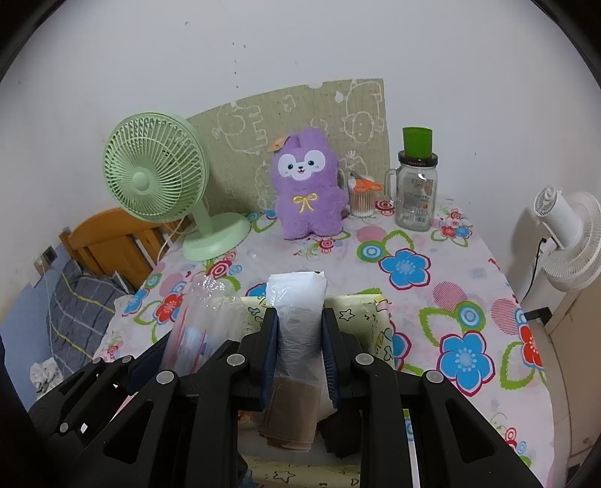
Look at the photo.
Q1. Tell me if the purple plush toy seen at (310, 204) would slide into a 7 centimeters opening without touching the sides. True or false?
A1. false

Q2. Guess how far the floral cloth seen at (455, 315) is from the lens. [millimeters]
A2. 244 millimeters

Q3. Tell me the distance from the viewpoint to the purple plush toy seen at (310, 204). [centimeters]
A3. 40.5 centimeters

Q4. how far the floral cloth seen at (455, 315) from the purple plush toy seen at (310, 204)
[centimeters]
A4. 29.9 centimeters

